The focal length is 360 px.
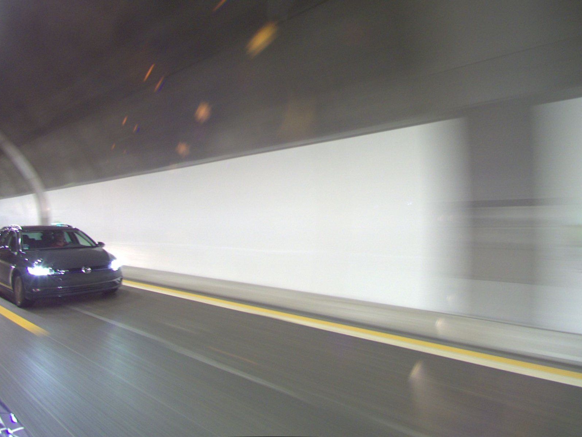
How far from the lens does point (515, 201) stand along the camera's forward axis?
5487mm

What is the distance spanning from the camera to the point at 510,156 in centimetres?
546

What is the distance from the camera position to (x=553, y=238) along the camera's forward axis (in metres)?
5.20

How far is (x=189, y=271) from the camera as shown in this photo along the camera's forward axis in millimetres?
10039

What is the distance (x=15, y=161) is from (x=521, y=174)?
68.5 feet

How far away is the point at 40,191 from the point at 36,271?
12.9 metres

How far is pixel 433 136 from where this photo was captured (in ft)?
19.7

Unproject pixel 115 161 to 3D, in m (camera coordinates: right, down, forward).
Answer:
(-6.03, -1.90, 12.20)

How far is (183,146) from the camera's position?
387 inches

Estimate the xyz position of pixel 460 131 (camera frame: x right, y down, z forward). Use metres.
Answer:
(2.63, -1.32, 5.78)

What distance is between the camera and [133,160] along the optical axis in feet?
37.8

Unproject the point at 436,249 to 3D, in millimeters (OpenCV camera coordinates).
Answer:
(2405, 492, 6130)

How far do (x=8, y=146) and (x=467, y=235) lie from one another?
19.6 meters

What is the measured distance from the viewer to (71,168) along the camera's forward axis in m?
14.5

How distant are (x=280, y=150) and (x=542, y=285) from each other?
205 inches

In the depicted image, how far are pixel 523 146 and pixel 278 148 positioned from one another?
14.8 ft

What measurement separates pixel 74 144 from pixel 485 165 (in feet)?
43.9

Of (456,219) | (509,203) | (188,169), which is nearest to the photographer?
(509,203)

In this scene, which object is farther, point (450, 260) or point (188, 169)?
point (188, 169)

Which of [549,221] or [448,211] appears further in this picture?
[448,211]

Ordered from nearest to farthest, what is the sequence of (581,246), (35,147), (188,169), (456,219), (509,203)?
(581,246), (509,203), (456,219), (188,169), (35,147)

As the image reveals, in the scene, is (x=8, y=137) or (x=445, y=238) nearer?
(x=445, y=238)

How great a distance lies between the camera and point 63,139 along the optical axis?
1348 cm
